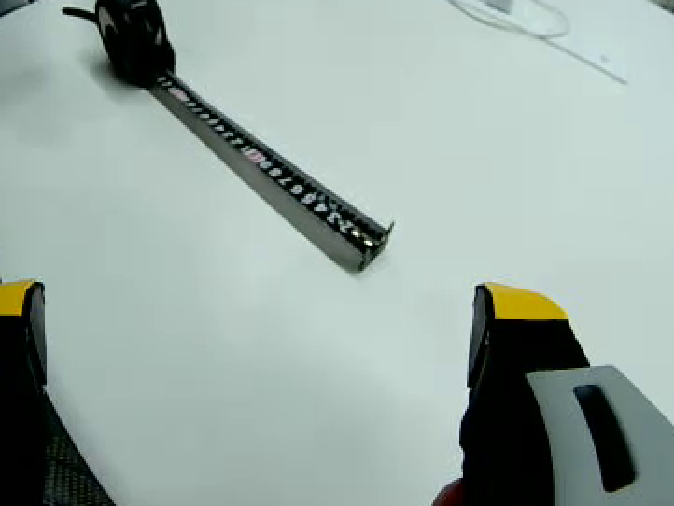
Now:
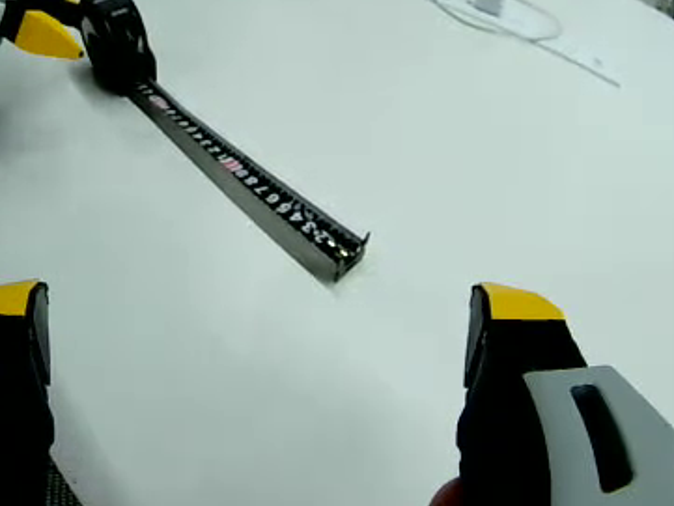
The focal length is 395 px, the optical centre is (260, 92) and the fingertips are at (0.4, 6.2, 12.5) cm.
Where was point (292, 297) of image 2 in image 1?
[310, 290]
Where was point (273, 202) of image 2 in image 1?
[298, 193]
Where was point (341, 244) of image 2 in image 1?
[366, 234]
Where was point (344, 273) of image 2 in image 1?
[368, 263]
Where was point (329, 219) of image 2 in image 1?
[353, 209]
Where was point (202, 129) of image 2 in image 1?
[223, 121]
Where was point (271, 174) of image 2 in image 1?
[294, 165]
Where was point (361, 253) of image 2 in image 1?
[385, 242]
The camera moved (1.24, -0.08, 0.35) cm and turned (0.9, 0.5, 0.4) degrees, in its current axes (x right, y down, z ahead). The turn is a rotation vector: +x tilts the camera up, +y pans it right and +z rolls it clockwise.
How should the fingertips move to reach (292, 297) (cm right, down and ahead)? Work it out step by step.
Same point in image 1: (310, 290)
Lens distortion: too large to triangulate
Depth: about 18.5 cm
Right of the camera: about 1.6 cm
Down from the camera: about 10.6 cm
From the fingertips = (right, down, depth) - fingertips = (1.6, 10.6, 18.5) - (0.4, 6.2, 12.5) = (1.2, 4.4, 6.0) cm
Between the fingers? no
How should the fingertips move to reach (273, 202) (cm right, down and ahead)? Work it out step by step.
Same point in image 1: (298, 193)
Lens distortion: small
Without the rotation = (298, 193) rotated by (-0.9, -0.5, -0.4) degrees = (295, 199)
Parallax in x = 295 - 273 = 22 px
Pixels from centre = 295 - 260 = 35 px
Depth = (focal length * move right - pixels from centre * move ahead) / parallax = (395 * 1.24 - 35 * 0.35) / 22 = (489.8 - 12.25) / 22 = 477.55 / 22 = 21.7 cm
Right of the camera: about 0.7 cm
Down from the camera: about 6.2 cm
From the fingertips = (right, down, depth) - fingertips = (0.7, 6.2, 21.7) - (0.4, 6.2, 12.5) = (0.3, 0.0, 9.2) cm
Between the fingers? no
